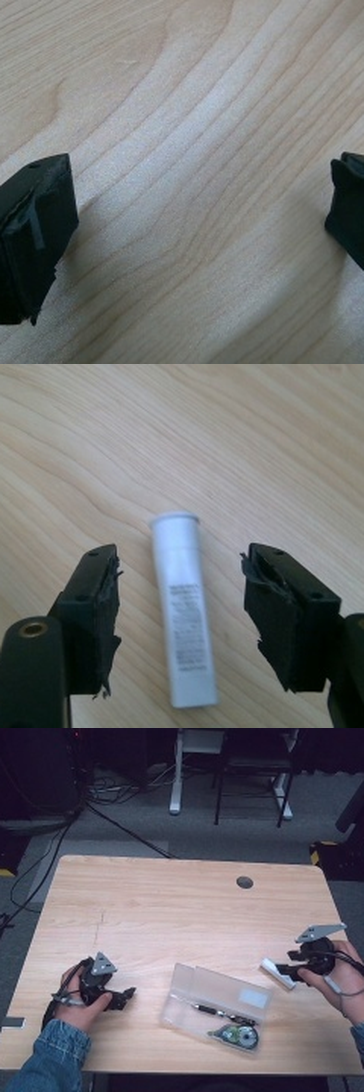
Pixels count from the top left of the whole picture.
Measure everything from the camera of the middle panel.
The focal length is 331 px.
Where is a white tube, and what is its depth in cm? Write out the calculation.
Position in the image: (182, 607)
Edges: (172, 514), (194, 705)
Span in the image = sqrt((194 - 172)^2 + (705 - 514)^2) = 192 px
Physical span ≈ 8.6 cm
Distance from the camera = focal length * physical span / span in the image = 331 * 8.6 / 192 = 14.8 cm
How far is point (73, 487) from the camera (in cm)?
19.3
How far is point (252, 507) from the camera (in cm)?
19.3
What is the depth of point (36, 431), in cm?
20.5
